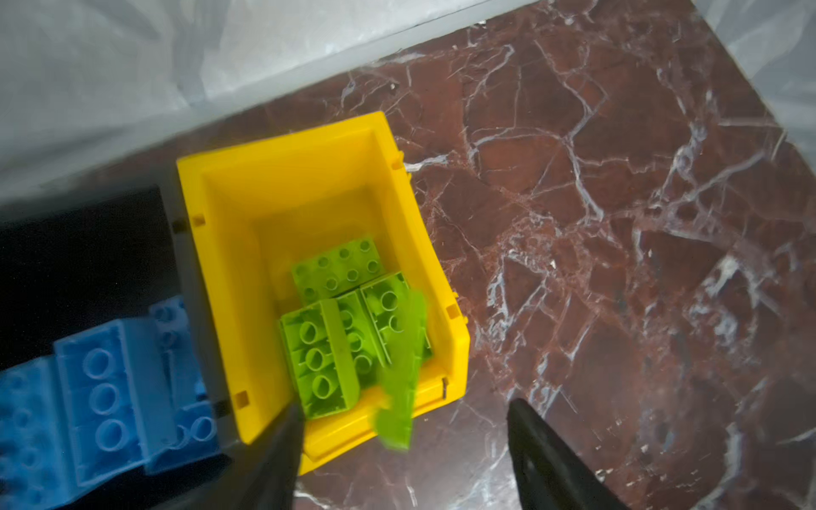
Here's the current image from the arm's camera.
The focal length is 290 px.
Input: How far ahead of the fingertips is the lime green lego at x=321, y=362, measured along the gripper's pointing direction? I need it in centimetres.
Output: The along-axis distance from the fingertips to the lime green lego at x=321, y=362 works out to 7.5 centimetres.
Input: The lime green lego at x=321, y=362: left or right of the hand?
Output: To line up with the lime green lego at x=321, y=362, the gripper must shift left.
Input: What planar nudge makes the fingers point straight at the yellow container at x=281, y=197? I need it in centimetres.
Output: For a straight-on approach to the yellow container at x=281, y=197, shift the end effector 9.1 centimetres left and 2.8 centimetres up.
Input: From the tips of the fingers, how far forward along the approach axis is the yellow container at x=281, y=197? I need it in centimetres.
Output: The yellow container at x=281, y=197 lies ahead of the gripper tips, along the gripper axis, by 14.2 centimetres.
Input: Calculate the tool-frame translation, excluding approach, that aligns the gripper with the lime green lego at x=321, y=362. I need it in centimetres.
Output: Aligning the claw with the lime green lego at x=321, y=362 in the end effector's frame takes 5.5 centimetres left and 5.6 centimetres down.
